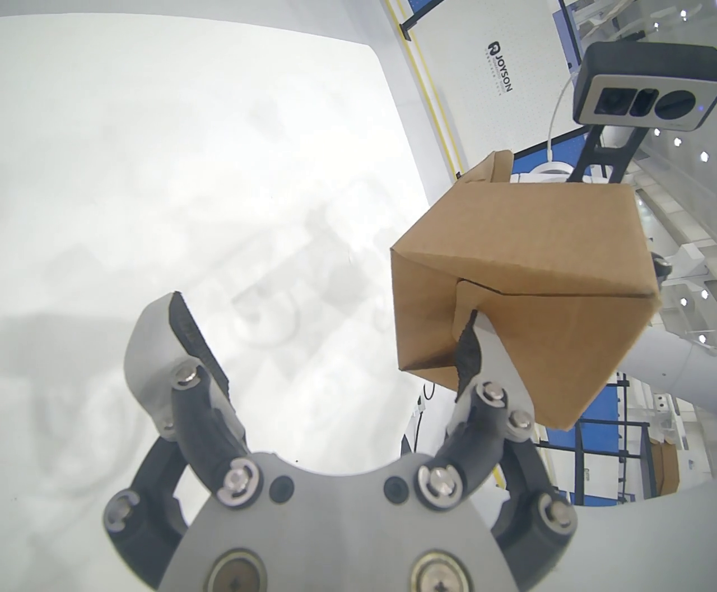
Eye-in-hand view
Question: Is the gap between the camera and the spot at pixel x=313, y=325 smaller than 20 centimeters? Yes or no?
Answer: No.

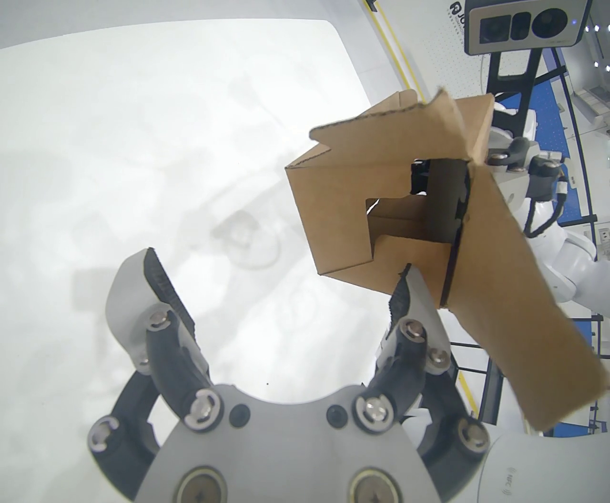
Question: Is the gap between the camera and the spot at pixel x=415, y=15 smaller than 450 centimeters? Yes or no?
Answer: Yes.

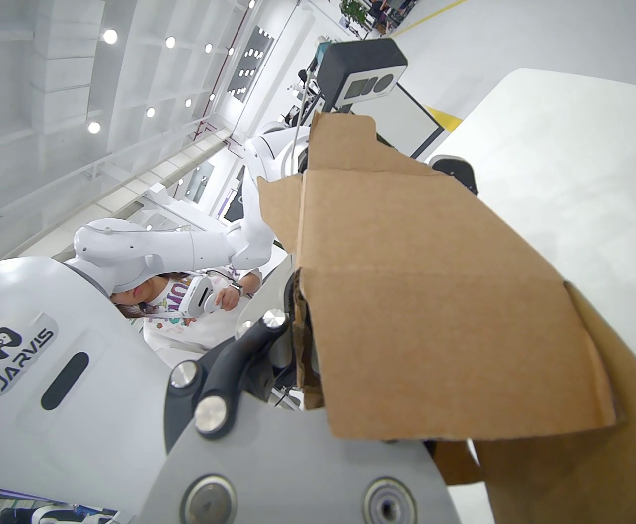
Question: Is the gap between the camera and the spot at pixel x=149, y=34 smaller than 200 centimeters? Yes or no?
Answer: No.

